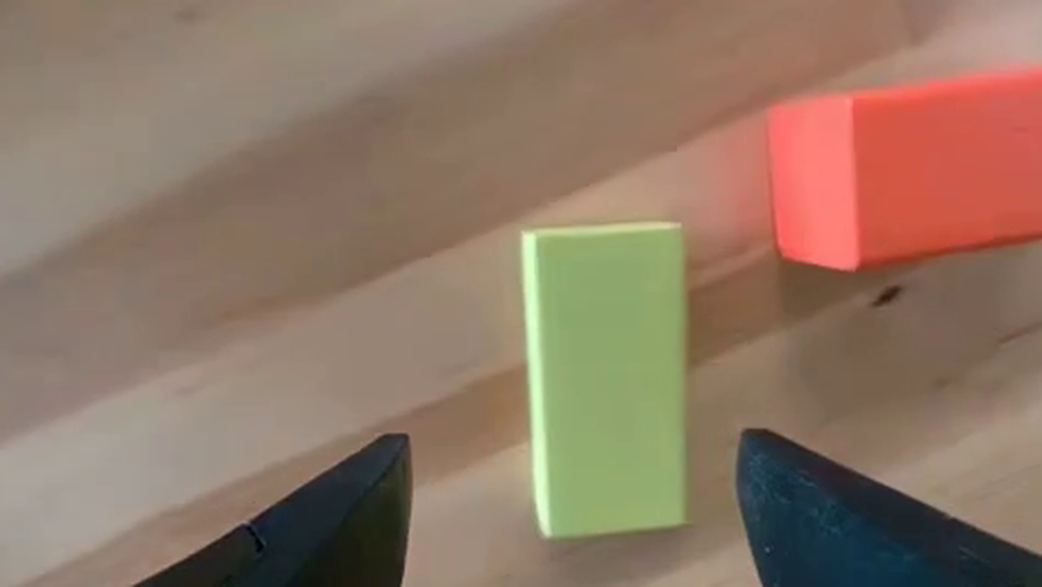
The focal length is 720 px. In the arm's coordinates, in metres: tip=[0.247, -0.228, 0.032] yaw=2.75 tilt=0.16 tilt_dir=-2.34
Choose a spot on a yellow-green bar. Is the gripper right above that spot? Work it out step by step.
Yellow-green bar: pixel (605, 377)
Where the gripper would land: (558, 401)
Error right in the picture ≈ 0.009 m
Error up in the picture ≈ 0.005 m
Picture right, in the arm's axes = (cos(yaw), sin(yaw)) = (cos(2.75), sin(2.75)) = (-0.924, 0.382)
Picture up, in the arm's axes = (-sin(yaw), cos(yaw)) = (-0.382, -0.924)
Move = error right × picture right + error up × picture up = 0.009 × (-0.924, 0.382) + 0.005 × (-0.382, -0.924) = (-0.010, -0.001) m
New position = tip + move = (0.247, -0.228) + (-0.010, -0.001) = (0.237, -0.229) m
Length of the move = √((-0.010)² + (-0.001)²) = 0.010 m
Lined up (within 0.02 m)? 0.010 < 0.02, so yes
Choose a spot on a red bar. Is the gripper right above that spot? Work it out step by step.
Red bar: pixel (977, 157)
Where the gripper would land: (558, 401)
Error right in the picture ≈ 0.070 m
Error up in the picture ≈ 0.046 m
Picture right, in the arm's axes = (cos(yaw), sin(yaw)) = (cos(2.75), sin(2.75)) = (-0.924, 0.382)
Picture up, in the arm's axes = (-sin(yaw), cos(yaw)) = (-0.382, -0.924)
Move = error right × picture right + error up × picture up = 0.070 × (-0.924, 0.382) + 0.046 × (-0.382, -0.924) = (-0.082, -0.016) m
New position = tip + move = (0.247, -0.228) + (-0.082, -0.016) = (0.165, -0.244) m
Length of the move = √((-0.082)² + (-0.016)²) = 0.084 m
Lined up (within 0.02 m)? 0.084 ≥ 0.02, so no
